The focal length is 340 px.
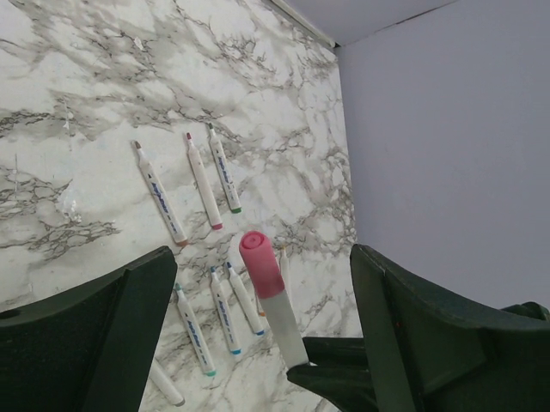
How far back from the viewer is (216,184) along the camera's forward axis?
1.325 ft

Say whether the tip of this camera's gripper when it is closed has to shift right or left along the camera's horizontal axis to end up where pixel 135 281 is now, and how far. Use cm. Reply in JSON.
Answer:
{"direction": "left", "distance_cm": 3.9}

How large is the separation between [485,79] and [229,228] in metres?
0.576

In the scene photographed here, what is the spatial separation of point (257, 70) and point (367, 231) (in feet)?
1.474

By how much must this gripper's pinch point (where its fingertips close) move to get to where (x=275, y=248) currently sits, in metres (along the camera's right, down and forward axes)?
(0.003, 0.037, 0.344)

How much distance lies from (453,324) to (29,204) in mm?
280

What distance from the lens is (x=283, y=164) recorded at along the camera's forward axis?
0.527 m

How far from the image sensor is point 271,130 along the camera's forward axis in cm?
51.0

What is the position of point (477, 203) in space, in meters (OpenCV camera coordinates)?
(0.391, -0.013, 0.656)

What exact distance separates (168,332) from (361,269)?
26.1cm

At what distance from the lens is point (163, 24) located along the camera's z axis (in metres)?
0.357

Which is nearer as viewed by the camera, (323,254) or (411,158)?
(323,254)

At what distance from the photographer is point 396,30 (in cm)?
72.1

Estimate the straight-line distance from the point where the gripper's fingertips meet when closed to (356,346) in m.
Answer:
0.084

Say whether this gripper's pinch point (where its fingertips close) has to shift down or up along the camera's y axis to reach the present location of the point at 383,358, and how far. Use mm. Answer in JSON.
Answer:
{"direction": "down", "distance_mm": 29}

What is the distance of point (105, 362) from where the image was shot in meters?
0.089

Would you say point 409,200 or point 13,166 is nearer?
point 13,166

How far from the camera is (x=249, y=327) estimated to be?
0.431 meters

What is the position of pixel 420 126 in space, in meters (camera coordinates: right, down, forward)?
(0.300, -0.177, 0.706)

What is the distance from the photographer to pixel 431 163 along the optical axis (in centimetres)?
69.8

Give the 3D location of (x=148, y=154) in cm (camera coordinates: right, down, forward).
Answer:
(-12.7, -5.5, 32.9)

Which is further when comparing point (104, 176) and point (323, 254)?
point (323, 254)

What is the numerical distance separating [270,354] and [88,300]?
16.46 inches

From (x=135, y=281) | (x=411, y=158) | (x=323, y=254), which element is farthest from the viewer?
(x=411, y=158)

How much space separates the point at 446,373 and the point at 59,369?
0.080 m

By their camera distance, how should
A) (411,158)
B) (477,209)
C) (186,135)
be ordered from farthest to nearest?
1. (411,158)
2. (477,209)
3. (186,135)

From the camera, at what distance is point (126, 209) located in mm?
305
